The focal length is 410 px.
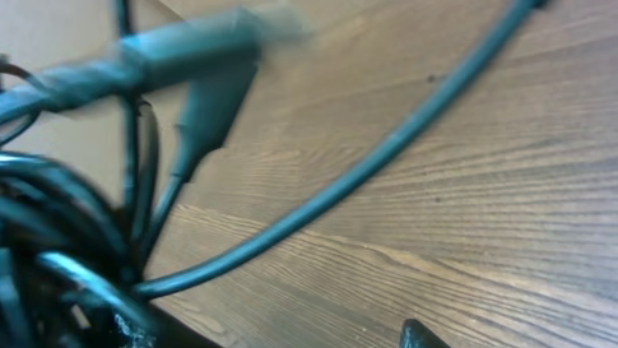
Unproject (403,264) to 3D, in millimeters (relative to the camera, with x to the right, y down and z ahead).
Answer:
(92, 88, 402)

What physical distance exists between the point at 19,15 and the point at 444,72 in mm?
837

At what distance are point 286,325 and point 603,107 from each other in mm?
381

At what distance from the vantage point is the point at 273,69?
0.88 meters

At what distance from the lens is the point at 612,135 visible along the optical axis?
314 mm

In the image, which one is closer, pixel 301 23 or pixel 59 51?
pixel 301 23

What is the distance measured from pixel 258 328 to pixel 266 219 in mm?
164

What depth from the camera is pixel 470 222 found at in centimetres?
36.9

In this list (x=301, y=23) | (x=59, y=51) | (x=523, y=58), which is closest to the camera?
(x=523, y=58)

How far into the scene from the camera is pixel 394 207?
44.5 cm

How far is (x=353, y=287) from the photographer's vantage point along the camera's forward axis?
435mm

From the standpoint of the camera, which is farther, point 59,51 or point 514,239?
point 59,51

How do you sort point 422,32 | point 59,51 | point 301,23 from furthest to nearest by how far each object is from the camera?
point 59,51 > point 301,23 > point 422,32

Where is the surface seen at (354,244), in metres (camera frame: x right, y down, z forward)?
(0.051, 0.079, 0.464)

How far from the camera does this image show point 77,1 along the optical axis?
879mm

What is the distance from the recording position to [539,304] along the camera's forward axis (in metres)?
0.30

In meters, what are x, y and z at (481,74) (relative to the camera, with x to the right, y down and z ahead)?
(0.180, -0.104, 0.439)

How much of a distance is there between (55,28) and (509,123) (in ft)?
2.94

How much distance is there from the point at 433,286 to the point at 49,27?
0.91m

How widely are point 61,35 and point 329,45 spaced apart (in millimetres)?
577

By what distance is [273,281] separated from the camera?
21.46 inches

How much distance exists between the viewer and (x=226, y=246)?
0.68 metres

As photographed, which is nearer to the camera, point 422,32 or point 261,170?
point 422,32
